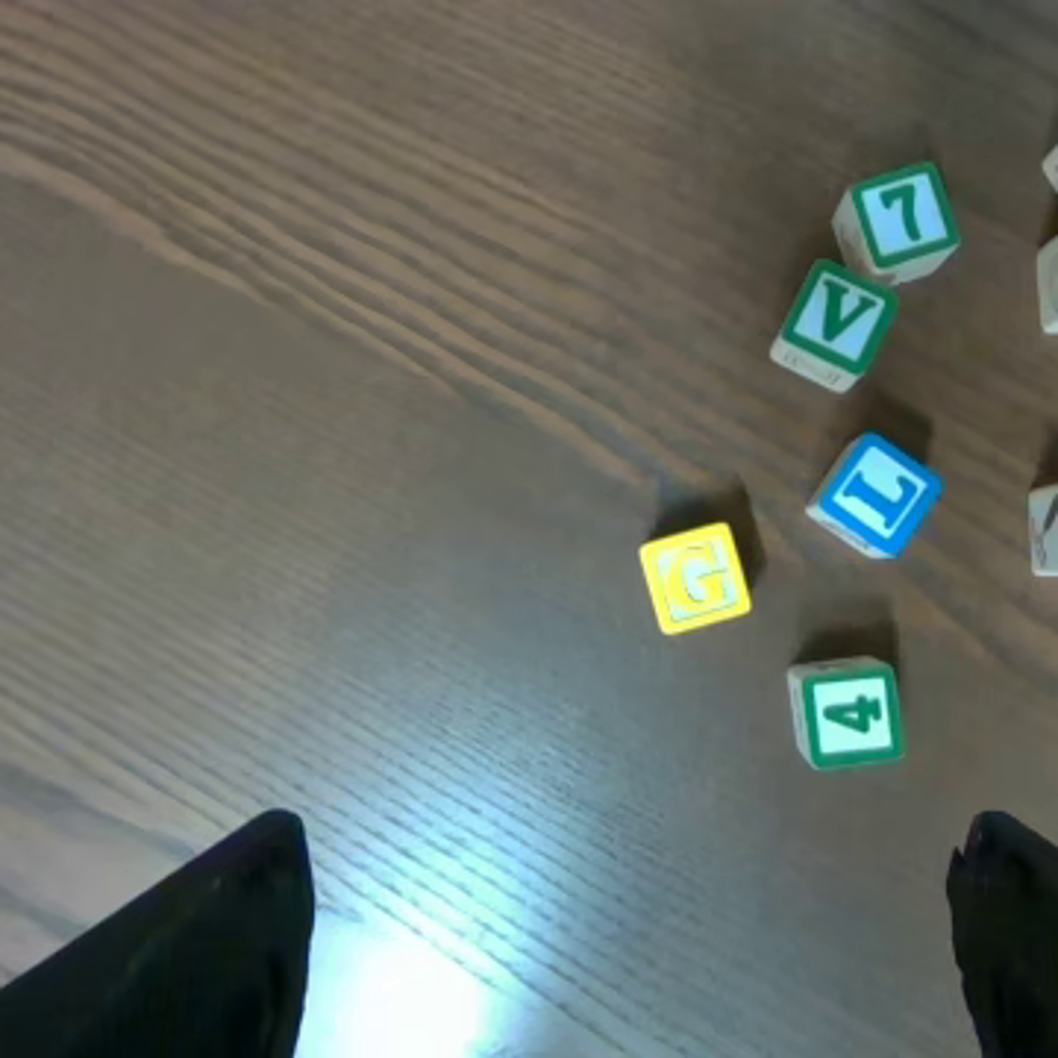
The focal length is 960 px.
The yellow cube at pixel (692, 562) sits, compared with the blue cube at pixel (883, 489), to the left in the photo.
Measured along the camera's axes, the move that sends the green cube at pixel (841, 692) to where the yellow cube at pixel (692, 562) is comes to 0.048 m left, 0.041 m up and 0.003 m forward.
the on-screen vertical direction for getting the blue cube at pixel (883, 489) to the green cube at pixel (841, 692) is down
